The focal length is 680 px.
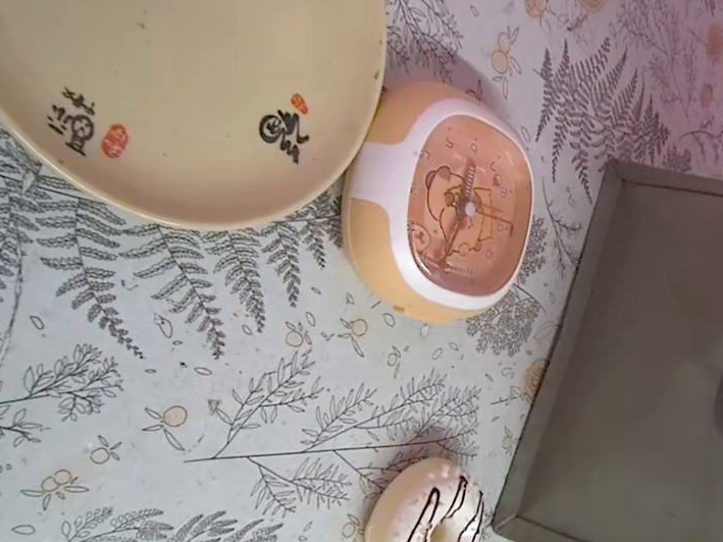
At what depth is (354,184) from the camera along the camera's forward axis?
30.9 centimetres

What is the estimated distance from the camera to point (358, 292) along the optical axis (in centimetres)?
33.9

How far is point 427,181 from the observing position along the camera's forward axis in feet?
1.004

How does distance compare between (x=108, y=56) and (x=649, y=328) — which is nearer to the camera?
(x=108, y=56)

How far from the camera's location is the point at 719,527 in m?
0.305

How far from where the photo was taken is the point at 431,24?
0.348 meters

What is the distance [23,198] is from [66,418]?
0.070 meters

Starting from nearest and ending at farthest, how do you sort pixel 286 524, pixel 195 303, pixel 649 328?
pixel 195 303 → pixel 286 524 → pixel 649 328

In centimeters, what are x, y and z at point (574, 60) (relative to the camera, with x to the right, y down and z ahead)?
(13.0, -12.1, 41.0)

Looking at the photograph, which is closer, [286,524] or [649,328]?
[286,524]

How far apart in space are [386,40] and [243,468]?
180 millimetres

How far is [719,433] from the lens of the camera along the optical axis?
31.2cm

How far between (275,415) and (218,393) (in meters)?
0.027

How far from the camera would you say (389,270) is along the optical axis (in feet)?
1.016

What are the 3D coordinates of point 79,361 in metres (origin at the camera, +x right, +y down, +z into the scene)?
(-0.091, 0.031, 0.276)

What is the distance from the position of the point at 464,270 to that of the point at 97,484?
0.162 metres

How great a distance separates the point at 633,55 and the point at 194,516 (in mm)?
365

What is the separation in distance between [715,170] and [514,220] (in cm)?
30.1

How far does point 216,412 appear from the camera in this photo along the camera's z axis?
1.000ft

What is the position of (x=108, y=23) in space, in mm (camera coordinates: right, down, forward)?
(-75, -74, 267)

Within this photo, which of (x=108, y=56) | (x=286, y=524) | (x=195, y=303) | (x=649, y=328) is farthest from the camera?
(x=649, y=328)

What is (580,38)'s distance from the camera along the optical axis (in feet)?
1.348

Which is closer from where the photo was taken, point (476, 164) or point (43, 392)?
point (43, 392)
